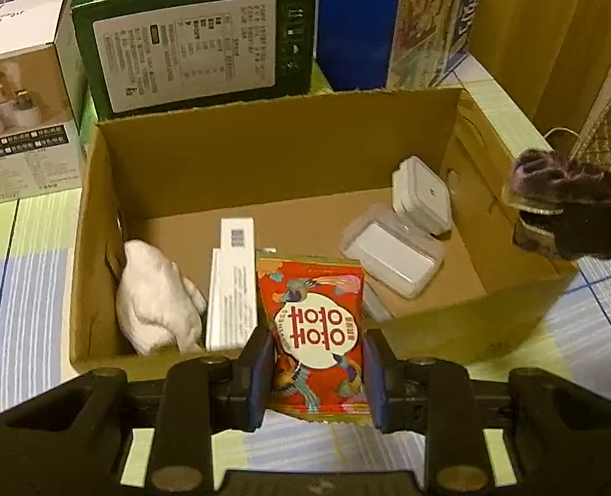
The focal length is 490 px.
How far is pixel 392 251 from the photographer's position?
0.47m

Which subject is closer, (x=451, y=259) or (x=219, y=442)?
(x=219, y=442)

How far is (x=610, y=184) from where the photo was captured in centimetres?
17.0

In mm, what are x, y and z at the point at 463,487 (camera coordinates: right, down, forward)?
(22, 34, 60)

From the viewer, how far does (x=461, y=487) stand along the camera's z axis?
60mm

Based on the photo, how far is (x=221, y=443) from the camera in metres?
0.36

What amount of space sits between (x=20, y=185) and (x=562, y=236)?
1.702 ft

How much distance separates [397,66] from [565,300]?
0.30m

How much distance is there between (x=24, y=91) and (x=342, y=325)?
0.40 m

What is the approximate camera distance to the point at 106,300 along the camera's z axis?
0.34 m

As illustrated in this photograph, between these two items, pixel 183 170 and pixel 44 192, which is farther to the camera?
pixel 44 192

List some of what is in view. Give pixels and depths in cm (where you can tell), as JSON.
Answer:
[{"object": "white cloth", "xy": [156, 297], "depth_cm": 35.5}, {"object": "green carton", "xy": [197, 15], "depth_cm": 35.8}, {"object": "long white carton", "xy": [231, 291], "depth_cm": 35.9}, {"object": "clear plastic case", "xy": [392, 257]}, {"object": "red snack packet", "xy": [317, 334], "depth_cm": 15.8}, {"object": "open cardboard box", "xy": [268, 139], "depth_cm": 42.9}]

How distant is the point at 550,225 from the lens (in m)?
0.18

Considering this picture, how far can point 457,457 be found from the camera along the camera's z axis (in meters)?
0.07

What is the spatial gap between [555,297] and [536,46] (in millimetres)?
664

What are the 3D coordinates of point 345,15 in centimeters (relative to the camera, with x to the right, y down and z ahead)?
(4.0, -23.6, 45.6)

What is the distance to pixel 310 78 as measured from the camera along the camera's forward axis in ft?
1.45

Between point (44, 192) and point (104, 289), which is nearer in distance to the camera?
point (104, 289)
